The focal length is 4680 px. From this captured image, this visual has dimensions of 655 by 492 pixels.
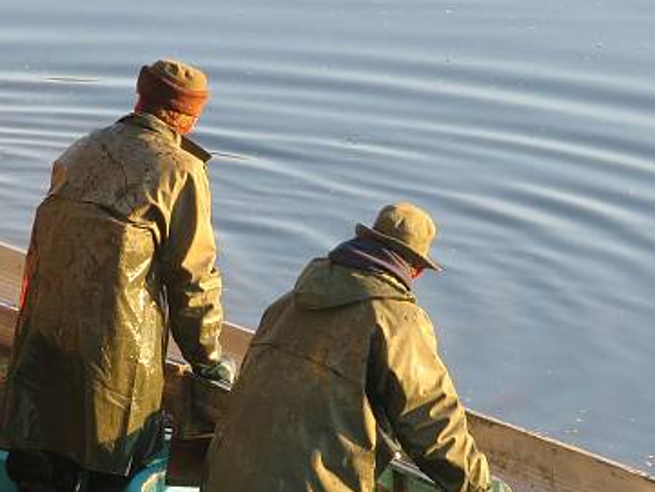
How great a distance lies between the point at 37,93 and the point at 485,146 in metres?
4.06

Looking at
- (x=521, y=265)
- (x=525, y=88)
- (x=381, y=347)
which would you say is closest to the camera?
(x=381, y=347)

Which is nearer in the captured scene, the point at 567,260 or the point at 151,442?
the point at 151,442

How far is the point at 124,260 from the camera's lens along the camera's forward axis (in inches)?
644

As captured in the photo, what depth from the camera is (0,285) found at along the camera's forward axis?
68.3 feet

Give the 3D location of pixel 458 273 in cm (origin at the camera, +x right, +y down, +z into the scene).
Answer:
(80, 17, 2880)

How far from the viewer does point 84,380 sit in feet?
54.4

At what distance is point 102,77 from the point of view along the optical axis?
122 ft

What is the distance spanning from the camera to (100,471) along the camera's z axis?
1671 cm

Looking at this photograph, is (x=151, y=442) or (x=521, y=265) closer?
(x=151, y=442)

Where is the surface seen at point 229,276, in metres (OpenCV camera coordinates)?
(-0.60, 0.19, 28.49)

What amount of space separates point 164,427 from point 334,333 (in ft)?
9.15

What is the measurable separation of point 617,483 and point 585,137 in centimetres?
1859

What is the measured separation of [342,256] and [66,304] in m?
2.12

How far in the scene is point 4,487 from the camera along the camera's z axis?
17.4 m

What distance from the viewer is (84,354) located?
54.3ft

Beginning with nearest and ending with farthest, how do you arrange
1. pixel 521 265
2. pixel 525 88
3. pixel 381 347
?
pixel 381 347
pixel 521 265
pixel 525 88

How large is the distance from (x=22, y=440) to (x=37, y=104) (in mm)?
19089

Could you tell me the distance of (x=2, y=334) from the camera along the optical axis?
18945 mm

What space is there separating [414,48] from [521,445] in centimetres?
2245

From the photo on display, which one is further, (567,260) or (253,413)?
(567,260)

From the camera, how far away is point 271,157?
33.4 metres

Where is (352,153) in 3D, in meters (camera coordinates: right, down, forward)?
(0.18, -0.67, 33.74)
